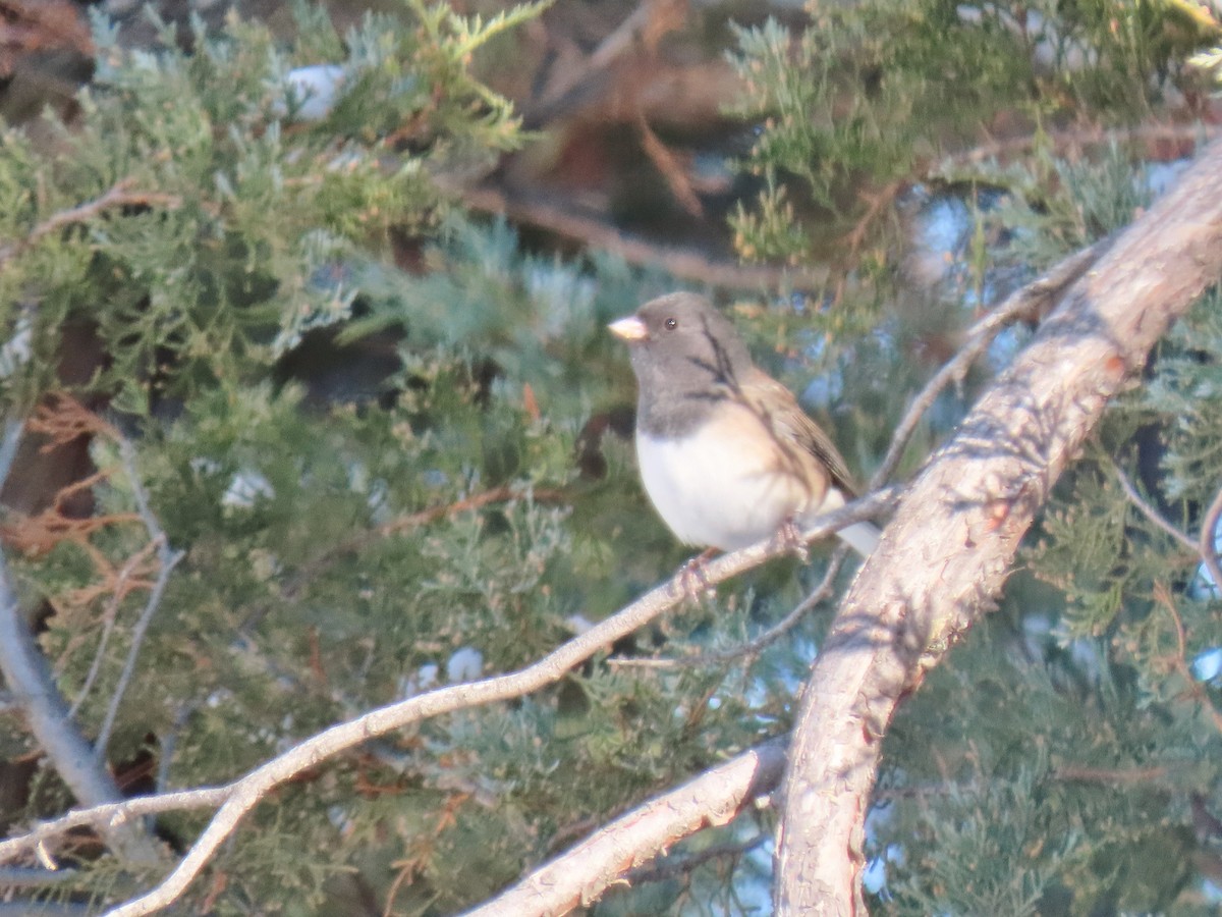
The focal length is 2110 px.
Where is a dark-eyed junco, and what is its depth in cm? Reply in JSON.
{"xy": [725, 434], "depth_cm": 77.8}
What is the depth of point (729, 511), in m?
0.78
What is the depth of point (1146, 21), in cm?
68.9
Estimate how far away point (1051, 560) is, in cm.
70.8
